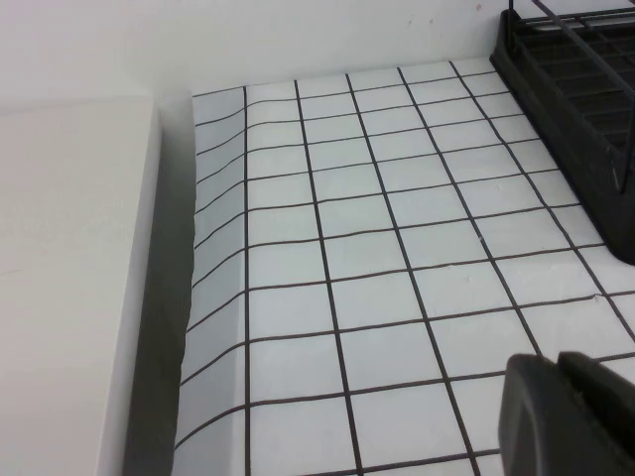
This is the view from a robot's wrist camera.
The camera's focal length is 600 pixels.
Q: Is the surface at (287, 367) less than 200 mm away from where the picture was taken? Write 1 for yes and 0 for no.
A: 0
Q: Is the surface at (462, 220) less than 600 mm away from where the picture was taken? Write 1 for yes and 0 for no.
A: 1
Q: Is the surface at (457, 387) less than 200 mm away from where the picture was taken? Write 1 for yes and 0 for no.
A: 0
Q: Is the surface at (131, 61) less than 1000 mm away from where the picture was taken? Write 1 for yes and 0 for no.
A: 1
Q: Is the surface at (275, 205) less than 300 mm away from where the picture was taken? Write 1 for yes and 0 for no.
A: 0
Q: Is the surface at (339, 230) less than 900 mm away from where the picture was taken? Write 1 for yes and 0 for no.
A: 1
